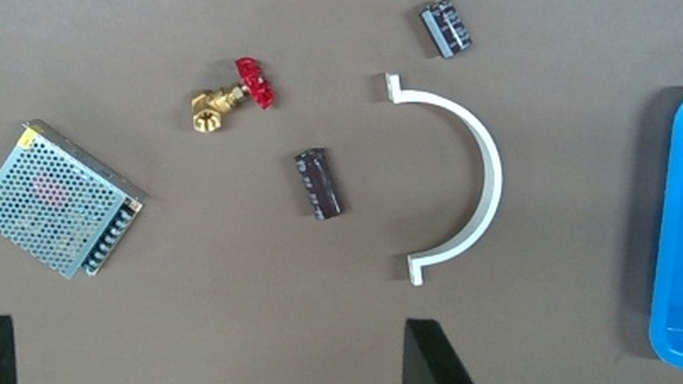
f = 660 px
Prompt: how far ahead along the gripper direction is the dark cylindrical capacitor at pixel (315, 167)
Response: around 44.0 cm

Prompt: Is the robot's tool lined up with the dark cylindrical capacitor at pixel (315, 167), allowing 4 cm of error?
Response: no

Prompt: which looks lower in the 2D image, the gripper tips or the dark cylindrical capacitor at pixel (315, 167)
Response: the gripper tips

